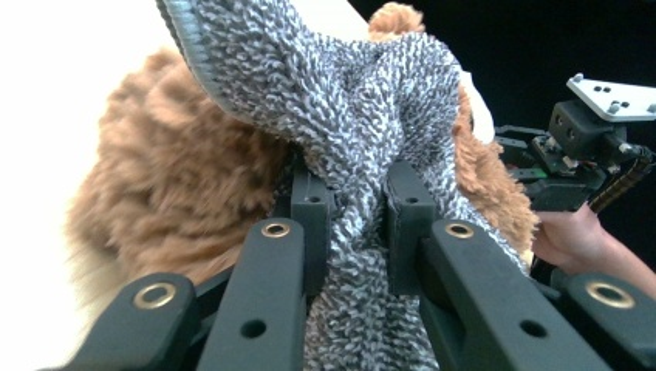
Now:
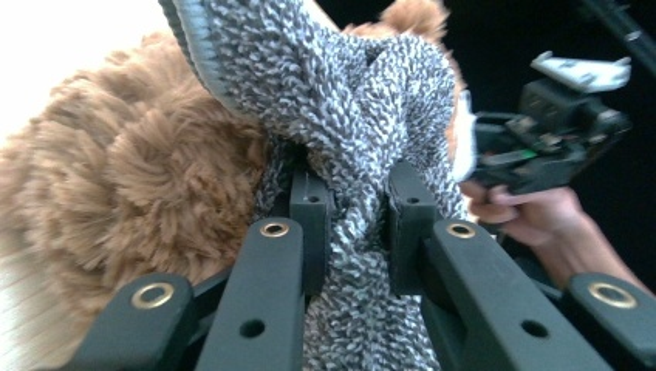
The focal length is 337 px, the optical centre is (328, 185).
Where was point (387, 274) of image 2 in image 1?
moved
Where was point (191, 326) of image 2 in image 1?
on the gripper
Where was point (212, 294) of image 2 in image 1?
on the gripper
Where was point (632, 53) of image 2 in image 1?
out of view
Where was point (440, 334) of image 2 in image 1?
on the gripper
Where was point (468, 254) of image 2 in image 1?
on the gripper
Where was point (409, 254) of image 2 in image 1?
on the gripper
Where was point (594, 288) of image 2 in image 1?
on the gripper
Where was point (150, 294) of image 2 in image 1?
on the gripper
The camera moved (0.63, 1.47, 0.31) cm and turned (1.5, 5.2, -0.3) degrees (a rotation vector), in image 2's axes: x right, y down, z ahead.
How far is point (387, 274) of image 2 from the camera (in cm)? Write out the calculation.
In image 1: it moved, so can't triangulate
Depth by eye ≈ 8.7 cm
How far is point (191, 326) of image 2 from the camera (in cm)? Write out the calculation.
In image 1: it moves with the camera, so can't triangulate
Depth by eye ≈ 6.0 cm
